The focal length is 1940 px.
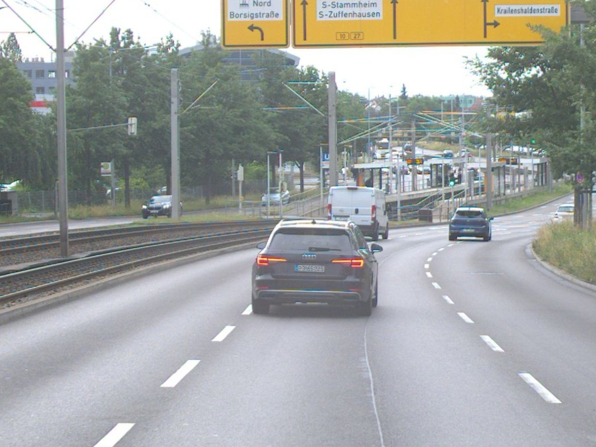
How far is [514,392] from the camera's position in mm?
16684

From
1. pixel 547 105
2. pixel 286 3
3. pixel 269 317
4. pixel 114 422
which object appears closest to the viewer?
pixel 114 422

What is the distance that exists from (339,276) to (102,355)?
7.64m

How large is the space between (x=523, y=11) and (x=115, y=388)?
132 feet

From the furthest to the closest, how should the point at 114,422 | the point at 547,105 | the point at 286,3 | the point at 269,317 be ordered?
the point at 547,105 > the point at 286,3 > the point at 269,317 > the point at 114,422

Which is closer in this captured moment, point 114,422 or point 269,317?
point 114,422

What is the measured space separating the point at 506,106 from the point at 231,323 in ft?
171

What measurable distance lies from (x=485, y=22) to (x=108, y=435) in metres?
43.5

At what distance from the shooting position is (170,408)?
597 inches

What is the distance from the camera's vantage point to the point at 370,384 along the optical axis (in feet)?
57.7

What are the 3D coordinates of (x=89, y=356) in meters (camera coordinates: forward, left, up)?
(20.19, 2.15, -1.37)

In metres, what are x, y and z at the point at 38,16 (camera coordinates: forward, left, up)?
(53.84, 7.13, 5.67)

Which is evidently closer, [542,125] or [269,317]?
[269,317]

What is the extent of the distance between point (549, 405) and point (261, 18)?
4159 centimetres

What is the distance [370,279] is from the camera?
27.5 m

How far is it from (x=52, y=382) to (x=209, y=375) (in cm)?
166

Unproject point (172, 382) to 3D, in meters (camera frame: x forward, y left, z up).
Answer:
(17.43, 1.12, -1.42)

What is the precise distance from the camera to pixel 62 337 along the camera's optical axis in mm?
22837

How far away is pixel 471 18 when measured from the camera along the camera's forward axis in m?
55.7

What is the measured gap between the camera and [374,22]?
56.0m

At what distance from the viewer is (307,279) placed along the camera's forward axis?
2743 cm

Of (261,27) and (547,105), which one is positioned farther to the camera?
(547,105)

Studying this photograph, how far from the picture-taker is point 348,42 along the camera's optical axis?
5607cm
